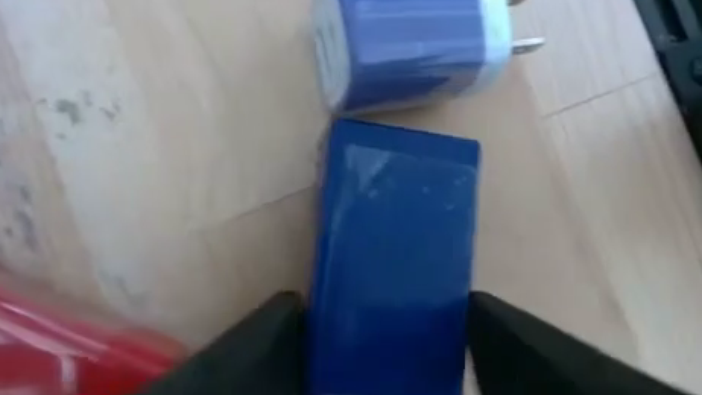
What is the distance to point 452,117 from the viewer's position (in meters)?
0.129

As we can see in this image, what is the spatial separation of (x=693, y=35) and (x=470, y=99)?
0.231 ft

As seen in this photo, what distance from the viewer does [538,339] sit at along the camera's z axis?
8.0 cm

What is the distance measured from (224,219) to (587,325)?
0.319 feet

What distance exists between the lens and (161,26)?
0.114 meters

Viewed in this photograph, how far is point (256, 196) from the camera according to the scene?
11.3 centimetres

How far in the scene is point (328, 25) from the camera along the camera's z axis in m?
0.102

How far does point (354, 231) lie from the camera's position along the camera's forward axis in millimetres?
96

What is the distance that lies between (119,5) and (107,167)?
38 mm

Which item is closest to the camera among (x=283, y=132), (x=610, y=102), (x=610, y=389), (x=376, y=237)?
(x=610, y=389)

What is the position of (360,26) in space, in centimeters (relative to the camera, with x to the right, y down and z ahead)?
(0.2, -3.2, 9.3)

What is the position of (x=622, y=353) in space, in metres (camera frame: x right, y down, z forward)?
(0.072, 0.042, 0.131)

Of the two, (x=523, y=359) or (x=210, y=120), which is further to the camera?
(x=210, y=120)

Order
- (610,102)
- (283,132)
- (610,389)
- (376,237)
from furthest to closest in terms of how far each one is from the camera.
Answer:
(610,102) → (283,132) → (376,237) → (610,389)

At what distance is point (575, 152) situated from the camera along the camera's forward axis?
136 millimetres

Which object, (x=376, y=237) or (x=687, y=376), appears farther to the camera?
(x=687, y=376)

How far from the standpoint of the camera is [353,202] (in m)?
0.097

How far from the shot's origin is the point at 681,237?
14.0 cm

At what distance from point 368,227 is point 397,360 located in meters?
0.026

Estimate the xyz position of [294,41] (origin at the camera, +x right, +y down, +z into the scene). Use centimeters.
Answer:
(-1.4, -3.8, 12.2)

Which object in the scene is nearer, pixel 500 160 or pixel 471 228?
pixel 471 228

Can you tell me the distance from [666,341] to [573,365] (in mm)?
85
